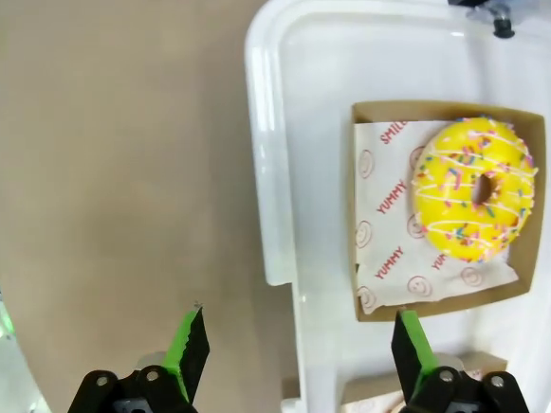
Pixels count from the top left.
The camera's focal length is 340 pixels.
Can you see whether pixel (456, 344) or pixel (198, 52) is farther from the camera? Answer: pixel (456, 344)
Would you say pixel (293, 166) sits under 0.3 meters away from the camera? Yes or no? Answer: yes
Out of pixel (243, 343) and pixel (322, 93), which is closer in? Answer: pixel (322, 93)
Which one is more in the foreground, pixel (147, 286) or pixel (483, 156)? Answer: pixel (483, 156)
